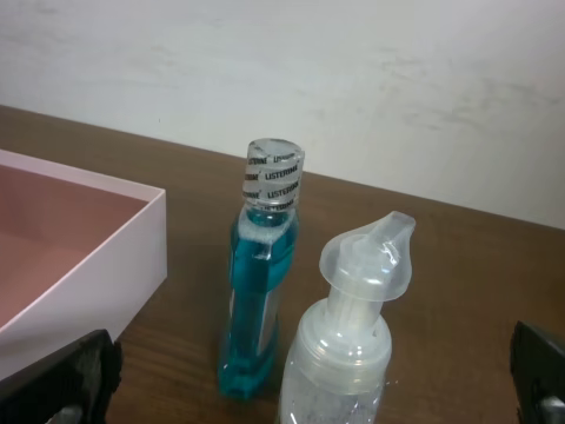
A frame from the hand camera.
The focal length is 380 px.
Is point (108, 353) further back in the scene than point (263, 204)? True or false? false
what is distance of point (174, 324) to the camera
Use centimeters. 31.7 cm
For this image, determine the depth of point (8, 275). Use centimeters. 33.9 cm
Which of the two, point (247, 273) or point (52, 173), is further from the camera? point (52, 173)
How far back from the lens is point (198, 66) in centimeters? 58.4 cm
How far does point (174, 324) sit from point (247, 273) in centimeters? 14.0 cm
Distance from point (52, 173) to point (263, 204) in centimeters? 22.9 cm
